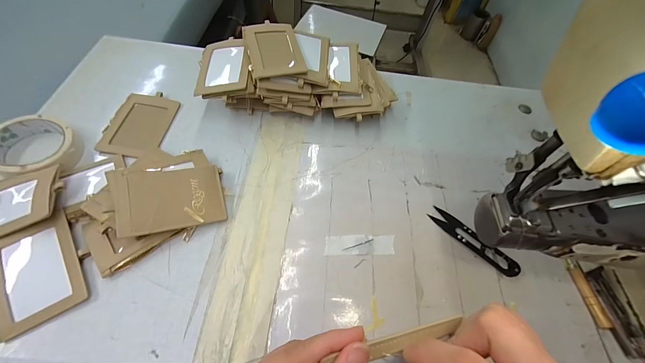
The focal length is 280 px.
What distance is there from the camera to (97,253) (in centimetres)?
29.9

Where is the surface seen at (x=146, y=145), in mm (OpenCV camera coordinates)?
(-242, -49, 383)

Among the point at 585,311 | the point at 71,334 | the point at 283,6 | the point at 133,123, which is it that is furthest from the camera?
the point at 283,6

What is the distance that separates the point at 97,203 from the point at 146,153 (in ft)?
0.276

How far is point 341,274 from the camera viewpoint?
1.061 feet

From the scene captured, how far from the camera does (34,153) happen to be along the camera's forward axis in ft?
1.231

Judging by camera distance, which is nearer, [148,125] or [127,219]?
[127,219]

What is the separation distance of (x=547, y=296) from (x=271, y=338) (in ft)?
1.067

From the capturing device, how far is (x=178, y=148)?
38.5 cm

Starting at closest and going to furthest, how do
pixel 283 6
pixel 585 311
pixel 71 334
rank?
pixel 71 334
pixel 585 311
pixel 283 6

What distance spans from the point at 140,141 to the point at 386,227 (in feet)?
1.158

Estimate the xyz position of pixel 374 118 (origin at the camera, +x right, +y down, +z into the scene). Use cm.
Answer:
(8.4, -10.4, 45.5)

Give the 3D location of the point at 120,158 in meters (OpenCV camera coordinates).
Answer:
(-0.268, -0.031, 0.369)

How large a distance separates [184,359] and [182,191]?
17.4 centimetres

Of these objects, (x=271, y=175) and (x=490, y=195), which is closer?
(x=490, y=195)

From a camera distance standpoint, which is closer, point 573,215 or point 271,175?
point 573,215

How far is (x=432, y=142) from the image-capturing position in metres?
0.431

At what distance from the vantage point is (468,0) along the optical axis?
5.434 ft

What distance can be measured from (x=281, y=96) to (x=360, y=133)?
13.6cm

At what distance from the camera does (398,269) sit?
13.08 inches

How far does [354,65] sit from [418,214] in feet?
0.789

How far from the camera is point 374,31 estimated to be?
3.381 ft

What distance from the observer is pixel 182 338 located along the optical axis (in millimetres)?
275
